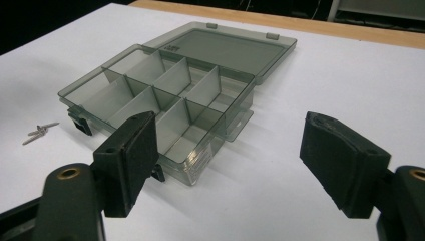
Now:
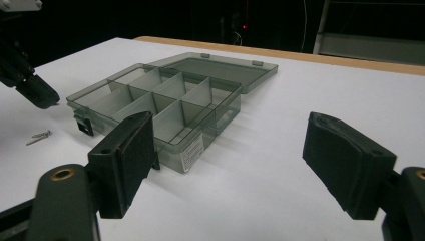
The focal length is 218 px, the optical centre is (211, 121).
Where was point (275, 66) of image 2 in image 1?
[293, 42]
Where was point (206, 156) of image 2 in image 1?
[215, 163]
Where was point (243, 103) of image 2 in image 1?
[256, 94]
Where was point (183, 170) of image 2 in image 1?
[190, 183]
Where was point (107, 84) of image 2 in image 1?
[102, 73]
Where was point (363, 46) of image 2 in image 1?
[390, 0]
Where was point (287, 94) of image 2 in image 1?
[306, 81]
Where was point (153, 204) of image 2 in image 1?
[159, 223]
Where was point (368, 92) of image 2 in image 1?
[402, 79]
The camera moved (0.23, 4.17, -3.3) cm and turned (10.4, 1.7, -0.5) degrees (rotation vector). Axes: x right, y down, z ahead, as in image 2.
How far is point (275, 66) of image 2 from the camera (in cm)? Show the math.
Same point in image 1: (293, 42)
Lens distortion: small
Corrected for the turn = (293, 42) rotated by (-10.4, -1.7, 0.5) degrees = (283, 86)
Shift in y = 86 - 66 = 20 px
Pixels from centre = 86 - 121 = -35 px
Depth = (focal length * move down - pixels from centre * move ahead) / shift = (218 * 4.17 - (-35) * (-3.3)) / 20 = (909.06 - 115.5) / 20 = 793.56 / 20 = 39.7 cm
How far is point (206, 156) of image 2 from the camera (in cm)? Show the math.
Same point in image 1: (215, 163)
Lens distortion: small
Corrected for the turn = (215, 163) rotated by (-10.4, -1.7, 0.5) degrees = (208, 206)
Shift in y = 206 - 156 = 50 px
Pixels from centre = 206 - 121 = 85 px
Depth = (focal length * move down - pixels from centre * move ahead) / shift = (218 * 4.17 - 85 * (-3.3)) / 50 = (909.06 - (-280.5)) / 50 = 1189.56 / 50 = 23.8 cm
